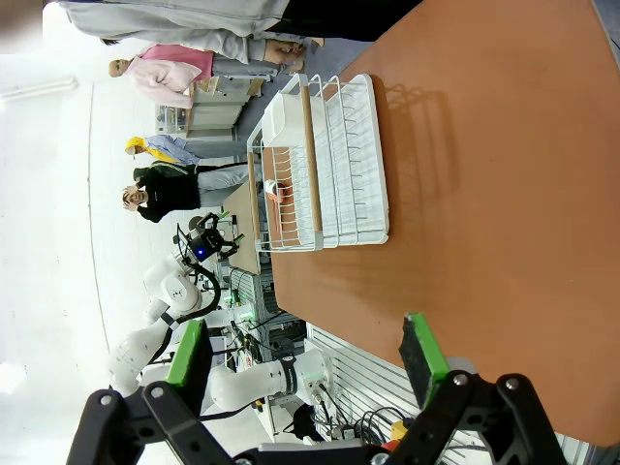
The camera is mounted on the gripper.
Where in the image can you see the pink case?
There isn't a pink case in this view.
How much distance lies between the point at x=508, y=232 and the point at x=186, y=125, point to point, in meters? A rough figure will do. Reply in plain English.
Estimated: 4.4 m.
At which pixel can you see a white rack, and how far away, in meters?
x=329, y=165, 0.8 m
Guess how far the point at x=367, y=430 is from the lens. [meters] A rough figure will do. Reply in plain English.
Somewhere near 0.9 m.
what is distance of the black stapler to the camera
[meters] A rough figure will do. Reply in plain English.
This photo doesn't show any black stapler.
